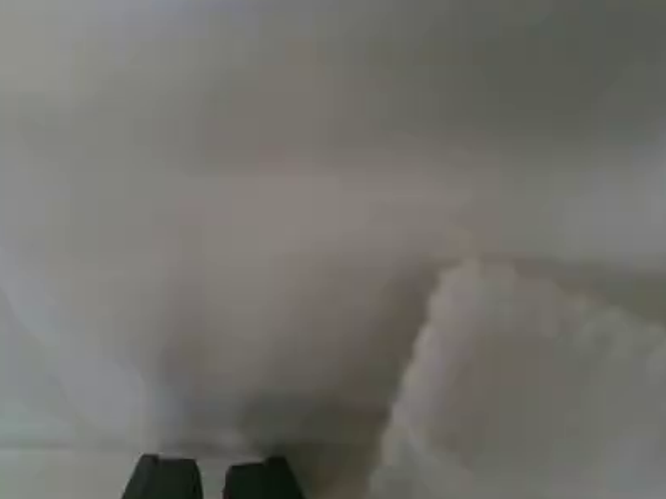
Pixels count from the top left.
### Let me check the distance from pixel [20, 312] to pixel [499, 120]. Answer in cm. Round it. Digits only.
12

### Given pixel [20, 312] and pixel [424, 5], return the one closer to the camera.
pixel [424, 5]

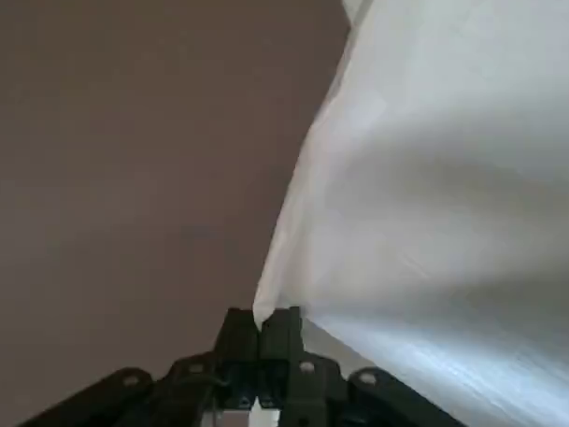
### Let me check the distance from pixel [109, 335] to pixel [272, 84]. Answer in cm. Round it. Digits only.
22

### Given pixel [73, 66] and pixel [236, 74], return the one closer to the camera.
pixel [236, 74]

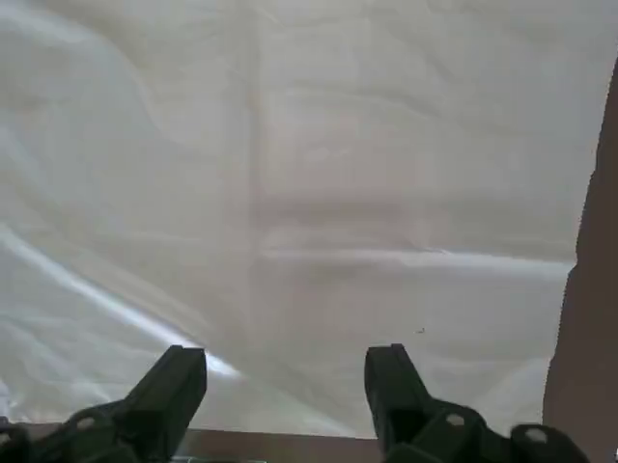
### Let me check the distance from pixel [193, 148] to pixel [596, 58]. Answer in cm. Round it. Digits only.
52

